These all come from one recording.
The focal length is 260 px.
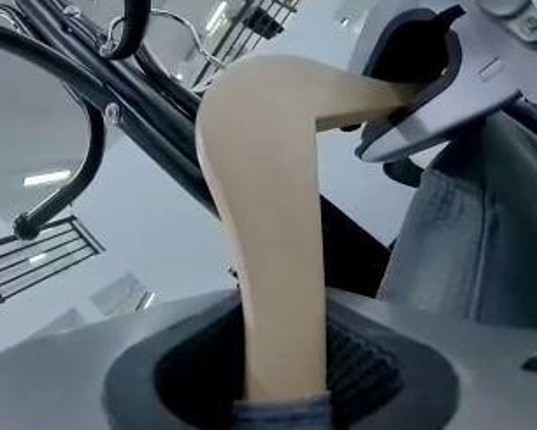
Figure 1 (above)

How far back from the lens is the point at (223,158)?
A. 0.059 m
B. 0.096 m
B
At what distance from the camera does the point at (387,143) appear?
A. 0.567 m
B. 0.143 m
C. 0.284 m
B
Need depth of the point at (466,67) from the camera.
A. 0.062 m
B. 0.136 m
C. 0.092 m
C
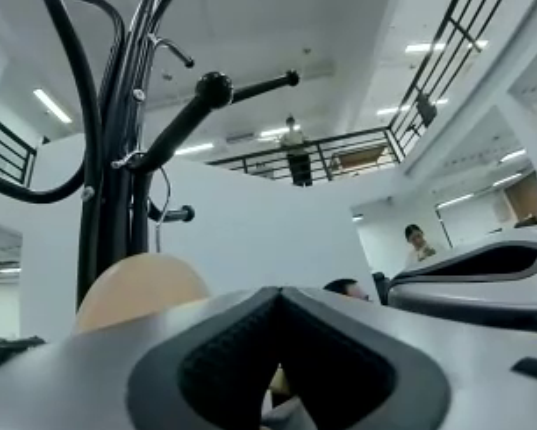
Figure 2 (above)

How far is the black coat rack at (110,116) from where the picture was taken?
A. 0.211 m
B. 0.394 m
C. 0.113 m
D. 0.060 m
A
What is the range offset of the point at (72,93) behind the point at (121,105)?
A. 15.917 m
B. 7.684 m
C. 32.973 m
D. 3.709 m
D
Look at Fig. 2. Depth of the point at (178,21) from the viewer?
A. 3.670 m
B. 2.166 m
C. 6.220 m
A
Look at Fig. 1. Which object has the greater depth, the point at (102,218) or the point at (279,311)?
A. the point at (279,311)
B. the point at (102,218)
B
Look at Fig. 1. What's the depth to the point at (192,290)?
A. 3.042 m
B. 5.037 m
A
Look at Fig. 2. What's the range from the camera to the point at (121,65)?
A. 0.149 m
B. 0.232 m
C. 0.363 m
B
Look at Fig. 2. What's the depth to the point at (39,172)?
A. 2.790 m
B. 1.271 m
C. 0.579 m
A
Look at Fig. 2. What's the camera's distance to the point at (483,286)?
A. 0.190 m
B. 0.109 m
B
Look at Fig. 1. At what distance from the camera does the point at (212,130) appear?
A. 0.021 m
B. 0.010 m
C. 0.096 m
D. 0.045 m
C
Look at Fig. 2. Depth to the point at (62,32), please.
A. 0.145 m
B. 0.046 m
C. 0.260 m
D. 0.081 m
A
